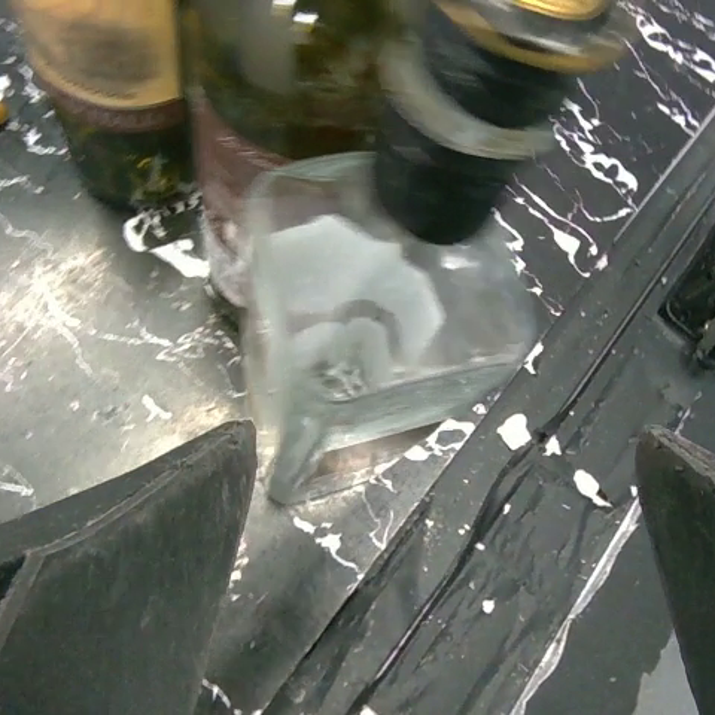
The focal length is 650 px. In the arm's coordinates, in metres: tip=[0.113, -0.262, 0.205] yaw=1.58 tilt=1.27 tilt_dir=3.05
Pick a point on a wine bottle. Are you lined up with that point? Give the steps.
Wine bottle: pixel (103, 43)
Going straight down, the gripper lands at: (325, 536)
Gap right in the picture ≈ -0.112 m
Gap up in the picture ≈ 0.158 m
Picture right, in the arm's axes = (cos(yaw), sin(yaw)) = (cos(1.58), sin(1.58)) = (-0.009, 1.000)
Picture up, in the arm's axes = (-sin(yaw), cos(yaw)) = (-1.000, -0.009)
Move = gap right * picture right + gap up * picture up = -0.112 * (-0.009, 1.000) + 0.158 * (-1.000, -0.009) = (-0.157, -0.113) m
New position = tip + move = (0.113, -0.262) + (-0.157, -0.113) = (-0.044, -0.375) m
Length of the move = sqrt((-0.157)^2 + (-0.113)^2) = 0.193 m
Lined up (within 0.02 m)? 0.193 >= 0.02, so no
